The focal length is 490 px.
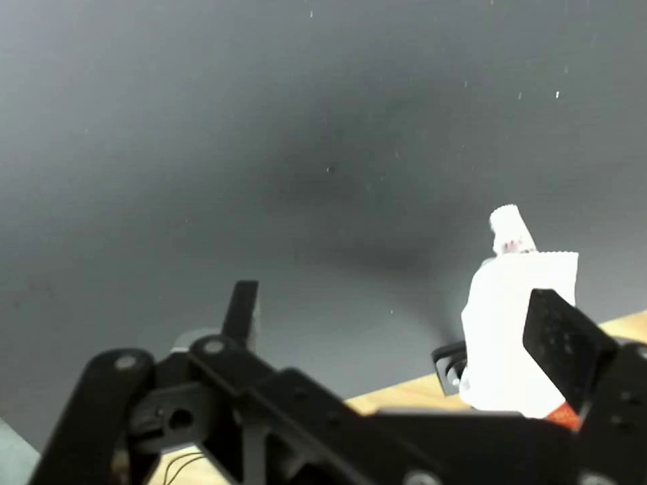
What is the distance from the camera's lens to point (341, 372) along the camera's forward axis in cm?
67.3

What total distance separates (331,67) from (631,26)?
0.908 ft

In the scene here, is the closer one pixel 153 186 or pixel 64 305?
pixel 153 186

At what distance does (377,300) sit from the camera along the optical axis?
2.003 feet

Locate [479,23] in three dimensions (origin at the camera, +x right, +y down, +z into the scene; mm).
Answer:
(140, -197, 453)

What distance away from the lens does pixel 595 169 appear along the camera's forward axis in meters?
0.54

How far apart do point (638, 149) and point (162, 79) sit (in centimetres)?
48.7

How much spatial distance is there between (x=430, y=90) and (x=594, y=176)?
21.4 centimetres

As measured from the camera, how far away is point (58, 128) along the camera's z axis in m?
0.46

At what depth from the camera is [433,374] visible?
2.280 feet

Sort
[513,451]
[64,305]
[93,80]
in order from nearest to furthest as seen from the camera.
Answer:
[513,451] → [93,80] → [64,305]

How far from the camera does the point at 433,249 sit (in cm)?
57.9

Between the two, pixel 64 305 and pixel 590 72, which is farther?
pixel 64 305

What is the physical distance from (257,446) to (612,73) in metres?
0.53

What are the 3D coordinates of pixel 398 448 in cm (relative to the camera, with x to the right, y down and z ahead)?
(1.1, 3.2, 7.6)

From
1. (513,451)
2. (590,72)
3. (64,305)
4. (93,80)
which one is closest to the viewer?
(513,451)

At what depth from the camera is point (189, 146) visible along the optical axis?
0.48 metres

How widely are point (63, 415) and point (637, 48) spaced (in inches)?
22.10

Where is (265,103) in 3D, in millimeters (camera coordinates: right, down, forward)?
(-56, -133, 469)

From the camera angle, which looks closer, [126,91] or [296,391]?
[296,391]

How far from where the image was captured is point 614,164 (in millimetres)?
540

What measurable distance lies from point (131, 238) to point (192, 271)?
7.6 centimetres

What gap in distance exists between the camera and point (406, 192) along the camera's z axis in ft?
1.76
